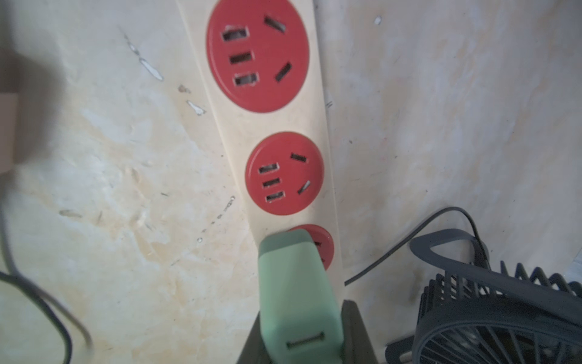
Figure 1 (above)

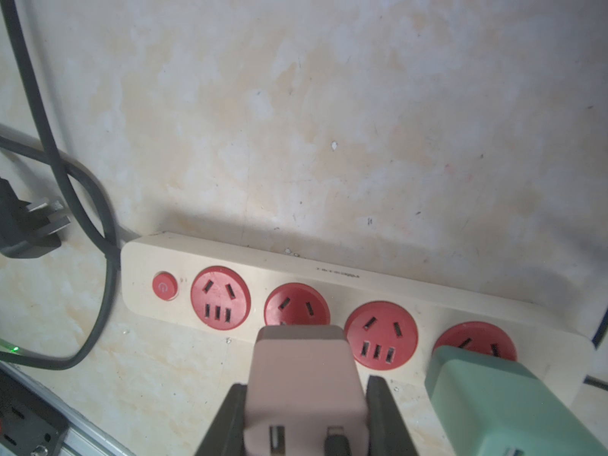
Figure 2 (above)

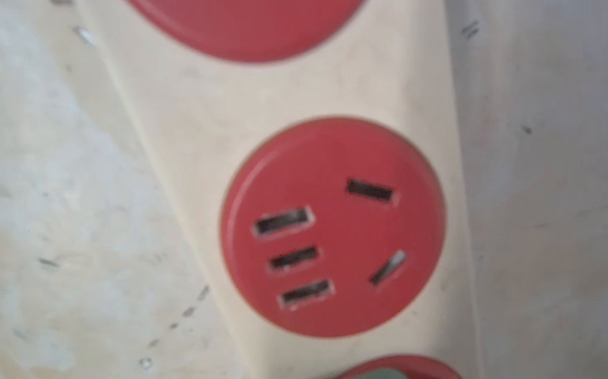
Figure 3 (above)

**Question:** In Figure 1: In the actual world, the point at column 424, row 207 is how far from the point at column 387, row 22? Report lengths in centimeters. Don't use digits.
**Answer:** Eleven centimetres

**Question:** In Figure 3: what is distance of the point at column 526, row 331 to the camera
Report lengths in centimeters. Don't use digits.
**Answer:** Eleven centimetres

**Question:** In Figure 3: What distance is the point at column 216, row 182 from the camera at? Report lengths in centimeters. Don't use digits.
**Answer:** Six centimetres

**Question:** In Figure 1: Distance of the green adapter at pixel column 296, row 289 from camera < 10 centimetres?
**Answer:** Yes

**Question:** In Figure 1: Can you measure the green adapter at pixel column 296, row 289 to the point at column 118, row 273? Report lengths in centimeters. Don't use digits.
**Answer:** Ten centimetres

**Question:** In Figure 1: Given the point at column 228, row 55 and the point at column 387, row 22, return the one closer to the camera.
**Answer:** The point at column 228, row 55

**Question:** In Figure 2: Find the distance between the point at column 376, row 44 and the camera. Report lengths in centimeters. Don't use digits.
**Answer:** Fourteen centimetres

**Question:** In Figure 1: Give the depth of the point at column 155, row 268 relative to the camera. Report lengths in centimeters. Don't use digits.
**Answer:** Twelve centimetres

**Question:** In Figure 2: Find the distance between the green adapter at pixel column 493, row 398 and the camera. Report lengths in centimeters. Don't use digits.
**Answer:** Ten centimetres

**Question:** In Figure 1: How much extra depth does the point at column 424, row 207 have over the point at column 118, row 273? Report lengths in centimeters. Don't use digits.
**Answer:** Four centimetres

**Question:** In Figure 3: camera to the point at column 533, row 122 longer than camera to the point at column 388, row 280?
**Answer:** Yes

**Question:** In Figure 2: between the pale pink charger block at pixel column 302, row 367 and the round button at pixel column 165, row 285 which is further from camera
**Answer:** The round button

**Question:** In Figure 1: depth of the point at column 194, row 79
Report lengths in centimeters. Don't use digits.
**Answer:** Nine centimetres

